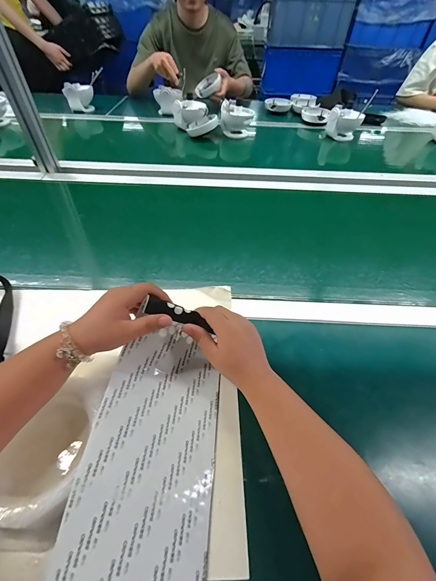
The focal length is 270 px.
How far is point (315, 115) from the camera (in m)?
1.09
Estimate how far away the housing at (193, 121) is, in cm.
95.8
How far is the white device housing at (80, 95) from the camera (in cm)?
109.9
